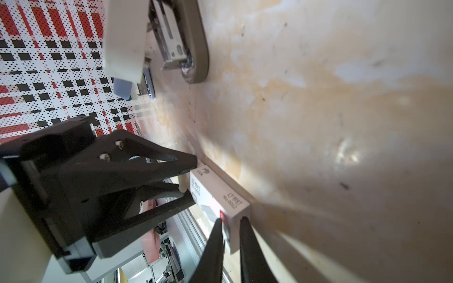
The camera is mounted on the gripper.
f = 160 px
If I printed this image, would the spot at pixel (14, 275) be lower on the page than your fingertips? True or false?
True.
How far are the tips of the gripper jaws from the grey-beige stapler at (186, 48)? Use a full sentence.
From the end effector fingertips to the grey-beige stapler at (186, 48) it is 10.0 cm.
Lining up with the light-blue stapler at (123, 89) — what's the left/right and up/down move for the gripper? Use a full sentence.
The planar move that aligns the end effector with the light-blue stapler at (123, 89) is 13.5 cm to the left and 4.9 cm up.
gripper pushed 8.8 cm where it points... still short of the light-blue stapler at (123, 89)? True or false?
true
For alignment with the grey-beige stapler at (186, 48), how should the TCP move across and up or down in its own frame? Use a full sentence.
Move the gripper 2.2 cm to the left and 8.9 cm up.
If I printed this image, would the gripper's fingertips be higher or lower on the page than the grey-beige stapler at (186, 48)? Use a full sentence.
In the image, the gripper's fingertips appear lower than the grey-beige stapler at (186, 48).
